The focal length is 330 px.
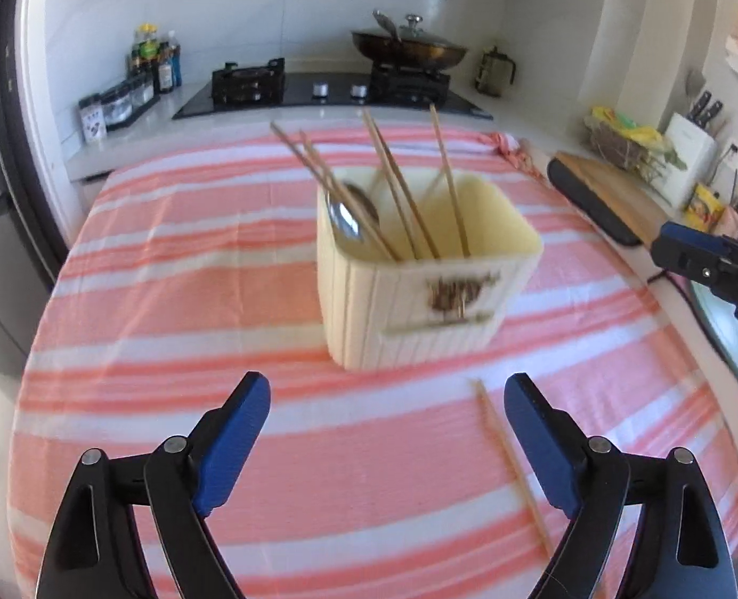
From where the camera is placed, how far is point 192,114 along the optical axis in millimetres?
535

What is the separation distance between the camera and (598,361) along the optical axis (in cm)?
30.3

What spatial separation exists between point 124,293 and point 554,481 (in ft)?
1.321

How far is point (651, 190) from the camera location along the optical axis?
60.4 centimetres

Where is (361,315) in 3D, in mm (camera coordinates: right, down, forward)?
(-5, 11, 218)

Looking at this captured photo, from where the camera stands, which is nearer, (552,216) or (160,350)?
(160,350)

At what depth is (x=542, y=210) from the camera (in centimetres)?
50.2

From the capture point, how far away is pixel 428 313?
0.750ft

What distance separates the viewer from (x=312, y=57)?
34.14 inches

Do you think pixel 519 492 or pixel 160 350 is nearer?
pixel 519 492

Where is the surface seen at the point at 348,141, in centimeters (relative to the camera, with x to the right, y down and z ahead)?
(-3.9, -28.5, 54.7)

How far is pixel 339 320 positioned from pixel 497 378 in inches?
6.28

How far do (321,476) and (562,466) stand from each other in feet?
0.635

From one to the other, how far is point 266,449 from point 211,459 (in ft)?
0.575

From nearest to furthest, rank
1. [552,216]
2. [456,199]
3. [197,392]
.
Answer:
[197,392], [456,199], [552,216]

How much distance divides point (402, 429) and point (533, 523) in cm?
13.8

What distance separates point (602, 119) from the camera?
62.5 centimetres

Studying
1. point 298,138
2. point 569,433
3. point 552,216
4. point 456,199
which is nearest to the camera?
point 569,433

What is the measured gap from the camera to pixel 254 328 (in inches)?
11.51

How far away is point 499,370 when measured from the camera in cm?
28.9

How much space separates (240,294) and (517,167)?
1.953 ft

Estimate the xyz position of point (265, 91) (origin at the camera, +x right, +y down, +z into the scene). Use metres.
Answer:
(-0.257, -0.498, 0.652)

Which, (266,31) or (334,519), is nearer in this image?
(334,519)
